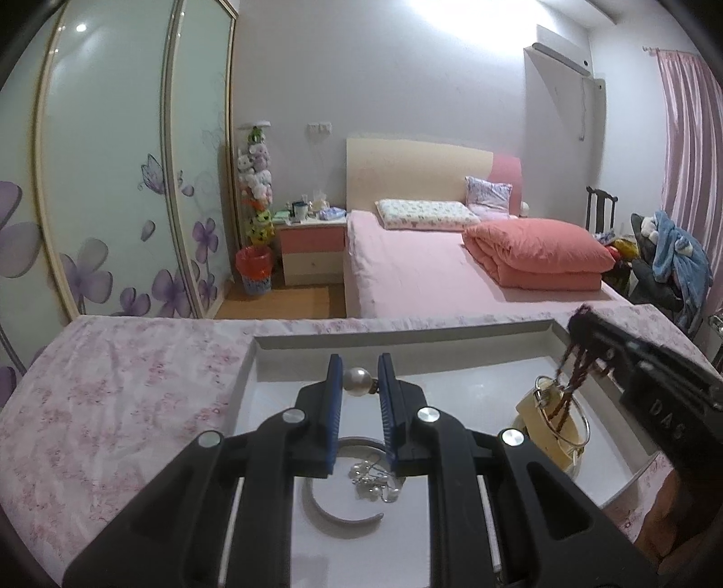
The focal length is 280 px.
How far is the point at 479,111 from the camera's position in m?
1.731

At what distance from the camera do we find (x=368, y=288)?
3.476 ft

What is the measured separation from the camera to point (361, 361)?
246mm

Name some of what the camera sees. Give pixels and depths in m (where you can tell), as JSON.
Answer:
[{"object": "tray", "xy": [406, 337], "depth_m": 0.252}, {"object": "round pearl ornament", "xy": [358, 382], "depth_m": 0.115}, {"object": "cream bangle", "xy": [548, 434]}, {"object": "open silver cuff bracelet", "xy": [339, 516]}, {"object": "pink floral cloth", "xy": [117, 407]}]

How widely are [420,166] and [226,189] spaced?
1449 millimetres

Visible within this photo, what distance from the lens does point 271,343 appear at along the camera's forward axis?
0.239m

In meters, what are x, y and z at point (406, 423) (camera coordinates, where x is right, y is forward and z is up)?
(0.014, 0.077, -0.038)

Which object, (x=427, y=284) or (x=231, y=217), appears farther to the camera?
(x=231, y=217)

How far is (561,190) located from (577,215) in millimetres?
383

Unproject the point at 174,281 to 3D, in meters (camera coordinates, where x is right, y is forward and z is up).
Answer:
(-0.950, 1.189, 0.069)

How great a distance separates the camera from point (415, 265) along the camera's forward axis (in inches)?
48.38

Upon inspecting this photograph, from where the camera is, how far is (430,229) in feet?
5.427

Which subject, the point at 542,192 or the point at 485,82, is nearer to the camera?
the point at 485,82

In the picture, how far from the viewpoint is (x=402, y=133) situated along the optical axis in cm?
181.0

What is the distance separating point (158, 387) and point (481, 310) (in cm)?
95.2

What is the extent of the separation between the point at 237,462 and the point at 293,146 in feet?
6.970

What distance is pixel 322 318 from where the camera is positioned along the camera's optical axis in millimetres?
1626
